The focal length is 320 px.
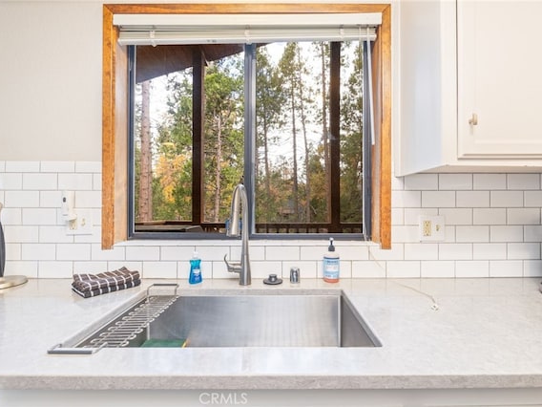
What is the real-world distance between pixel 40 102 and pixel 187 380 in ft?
4.69

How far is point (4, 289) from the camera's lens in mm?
1298

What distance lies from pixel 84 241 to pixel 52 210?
0.20 meters

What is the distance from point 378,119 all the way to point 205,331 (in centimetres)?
118

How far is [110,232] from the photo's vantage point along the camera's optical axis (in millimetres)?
1469

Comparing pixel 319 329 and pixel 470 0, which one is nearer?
pixel 470 0

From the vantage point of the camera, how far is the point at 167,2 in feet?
4.80

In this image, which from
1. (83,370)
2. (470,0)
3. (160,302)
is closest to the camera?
(83,370)

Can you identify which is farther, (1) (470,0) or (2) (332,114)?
(2) (332,114)

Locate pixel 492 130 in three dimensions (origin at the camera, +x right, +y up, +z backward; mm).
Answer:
(714, 235, -1013)

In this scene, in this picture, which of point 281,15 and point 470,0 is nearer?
point 470,0

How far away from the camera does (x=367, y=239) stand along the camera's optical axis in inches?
60.1

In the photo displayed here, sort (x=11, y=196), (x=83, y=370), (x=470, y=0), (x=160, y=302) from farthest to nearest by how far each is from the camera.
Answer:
(x=11, y=196)
(x=160, y=302)
(x=470, y=0)
(x=83, y=370)

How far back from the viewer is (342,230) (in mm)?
1628

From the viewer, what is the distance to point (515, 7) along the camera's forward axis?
3.32 feet

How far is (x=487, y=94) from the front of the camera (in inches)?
39.7

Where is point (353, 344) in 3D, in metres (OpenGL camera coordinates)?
(0.27, -0.46, -1.05)

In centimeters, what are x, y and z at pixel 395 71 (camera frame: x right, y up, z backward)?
(56, 59, -143)

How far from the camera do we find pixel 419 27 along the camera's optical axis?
1191 mm

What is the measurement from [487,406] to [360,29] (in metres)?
1.43

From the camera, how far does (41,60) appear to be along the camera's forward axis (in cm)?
147

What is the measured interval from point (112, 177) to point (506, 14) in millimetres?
1610

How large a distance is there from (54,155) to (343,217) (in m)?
1.38
